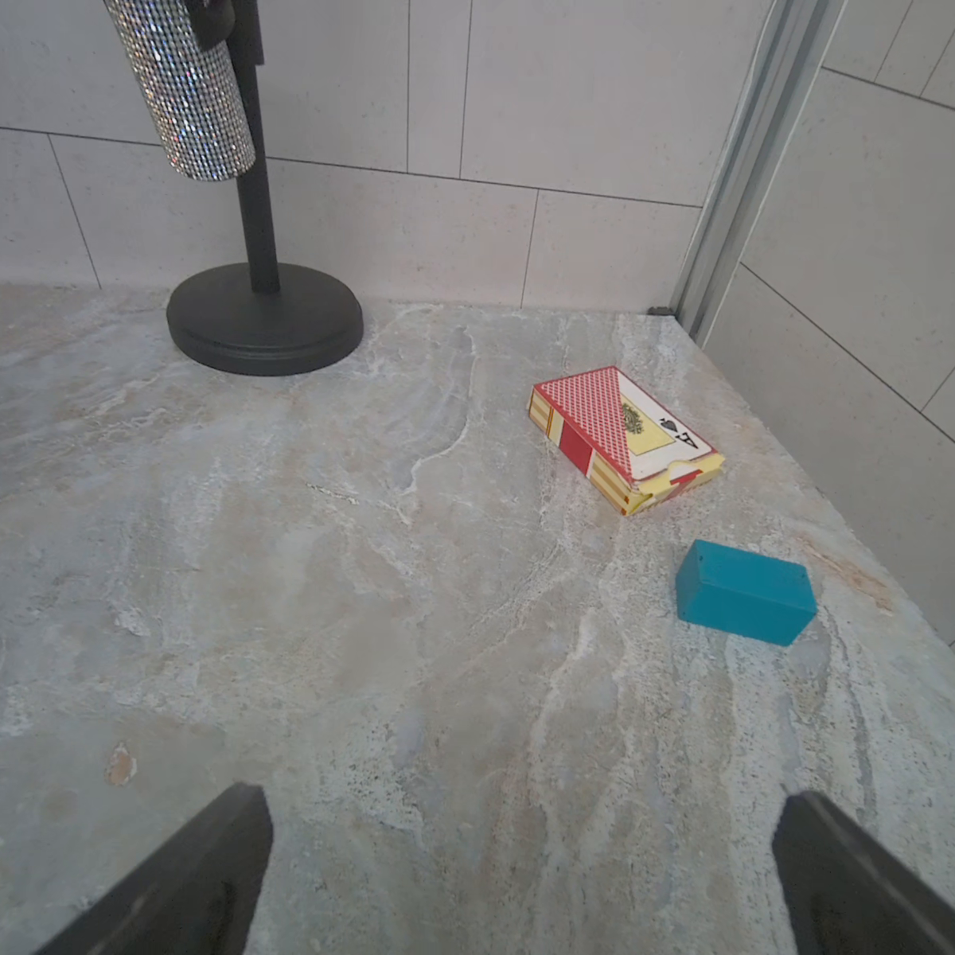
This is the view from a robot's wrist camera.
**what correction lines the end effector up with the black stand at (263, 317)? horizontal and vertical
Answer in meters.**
0.171 left and 0.028 up

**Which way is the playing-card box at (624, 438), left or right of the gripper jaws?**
right

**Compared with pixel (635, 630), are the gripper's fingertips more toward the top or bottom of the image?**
bottom

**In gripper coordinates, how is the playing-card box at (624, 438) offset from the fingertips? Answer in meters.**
0.053 right, 0.025 down and 0.227 forward

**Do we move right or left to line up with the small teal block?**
right

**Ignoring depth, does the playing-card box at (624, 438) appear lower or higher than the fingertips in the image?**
higher

